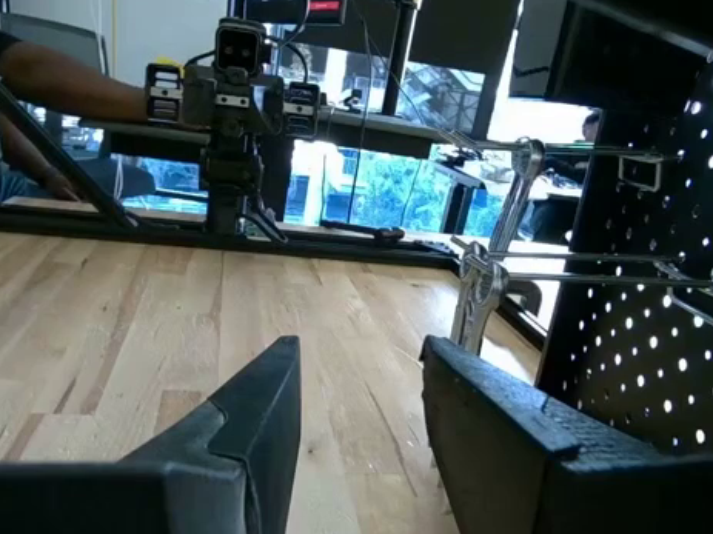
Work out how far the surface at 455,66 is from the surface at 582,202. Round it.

349 cm

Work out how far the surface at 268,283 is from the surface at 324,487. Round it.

34 cm

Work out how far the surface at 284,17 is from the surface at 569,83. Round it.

110 cm

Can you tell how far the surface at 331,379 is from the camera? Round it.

45 cm

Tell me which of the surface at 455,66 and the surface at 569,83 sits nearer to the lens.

the surface at 569,83

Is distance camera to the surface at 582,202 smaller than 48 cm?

yes

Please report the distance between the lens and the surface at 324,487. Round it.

33 cm

